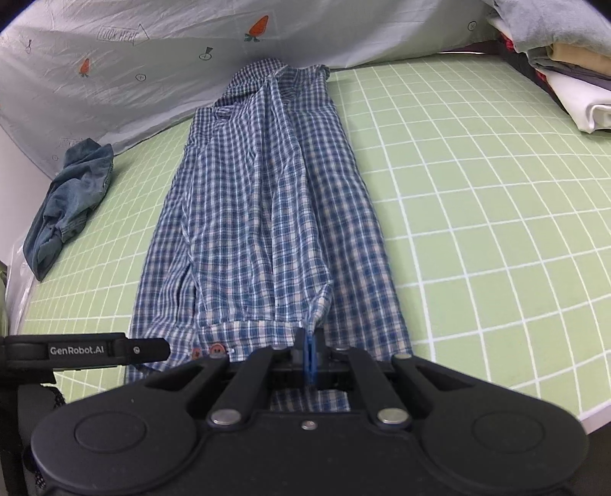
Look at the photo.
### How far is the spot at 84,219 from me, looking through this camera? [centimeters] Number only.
48

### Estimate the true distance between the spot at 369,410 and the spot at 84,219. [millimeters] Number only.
678

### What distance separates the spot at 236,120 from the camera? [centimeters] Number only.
36

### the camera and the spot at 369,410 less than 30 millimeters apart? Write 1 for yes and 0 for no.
0

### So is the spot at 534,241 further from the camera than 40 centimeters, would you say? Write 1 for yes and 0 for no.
0

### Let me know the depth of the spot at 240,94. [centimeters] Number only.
50

